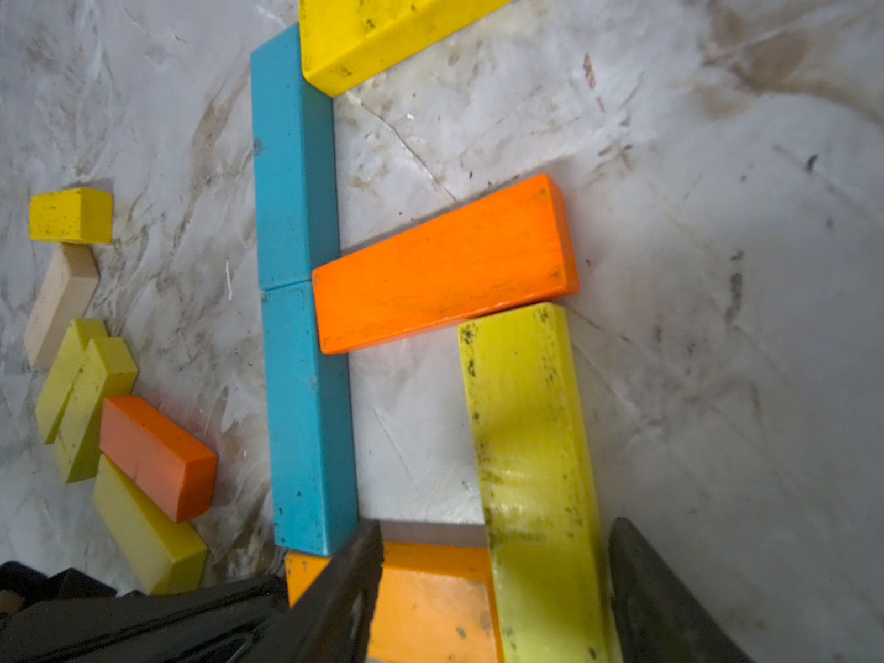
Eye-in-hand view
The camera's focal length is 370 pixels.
### Side of the yellow block seen at (x=357, y=35) with respect to the end effector: left or right?
left

### From the tips of the fingers, how far forward along the approach axis is the yellow block seen at (x=357, y=35), in centimetres? Roughly is fine. Spell it out.
nine centimetres

### How should the jaws travel relative to themselves to get to the yellow-green block seen at (x=523, y=399), in centimetres? Roughly is fine. Spell it out.
right one centimetre, up three centimetres, forward one centimetre

### The orange block seen at (x=483, y=261) is how far from the camera, in centimetres? Roughly is fine. Spell it out.
ten centimetres

### Estimate the vertical offset, in the gripper's frame, from the end-effector axis to the yellow block seen at (x=357, y=35). I need it in centimetres. Roughly is fine. Spell it out.
up eleven centimetres

### Please give the horizontal and the vertical move that line up the jaws with the orange block seen at (x=483, y=261). I need it in centimetres. Roughly is fine. Spell it out.
left zero centimetres, up six centimetres

